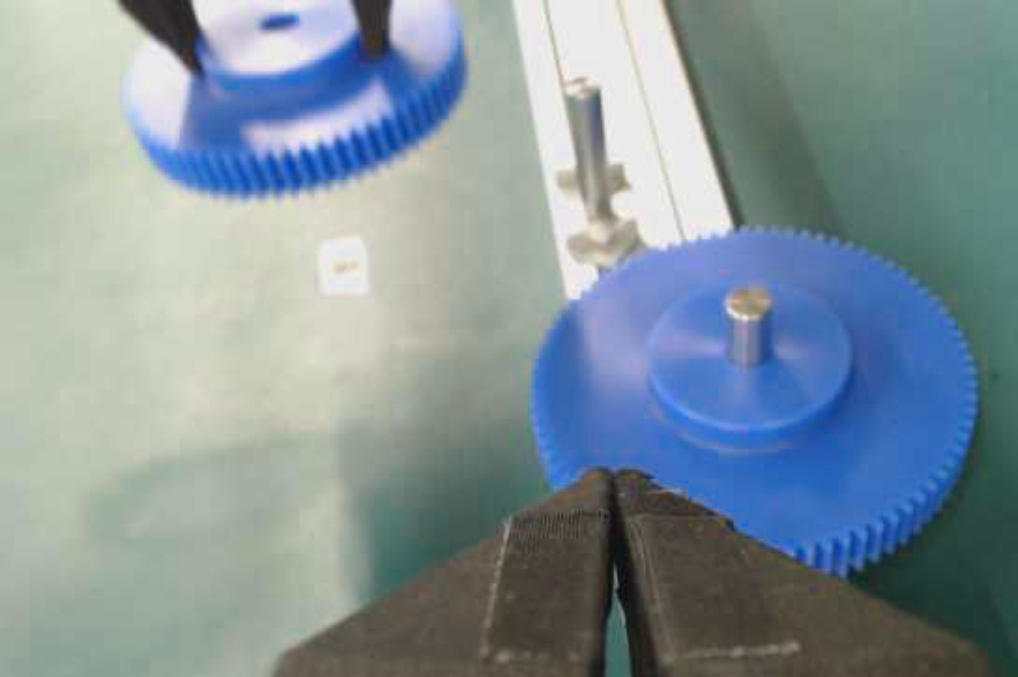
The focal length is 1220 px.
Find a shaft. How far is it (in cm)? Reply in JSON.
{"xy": [584, 141], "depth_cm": 38.5}
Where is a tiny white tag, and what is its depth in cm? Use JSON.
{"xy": [341, 268], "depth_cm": 45.5}
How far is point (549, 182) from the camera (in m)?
0.453
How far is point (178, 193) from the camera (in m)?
0.494
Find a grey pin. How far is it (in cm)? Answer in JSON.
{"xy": [749, 318], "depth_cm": 30.5}
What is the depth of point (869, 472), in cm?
30.6
